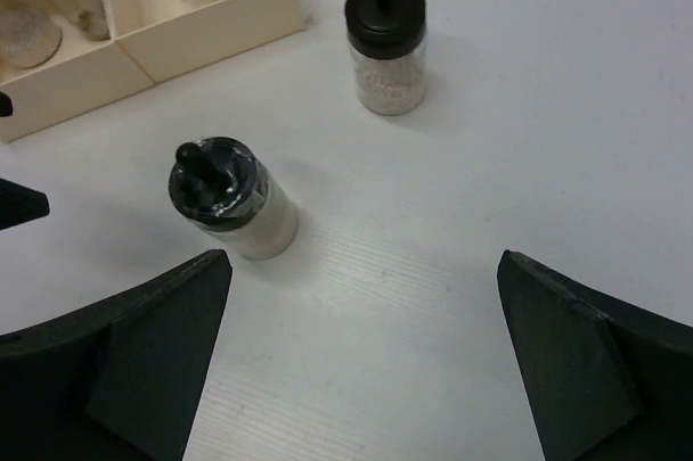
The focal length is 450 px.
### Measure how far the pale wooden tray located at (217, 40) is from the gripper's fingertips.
It's 0.361 m.

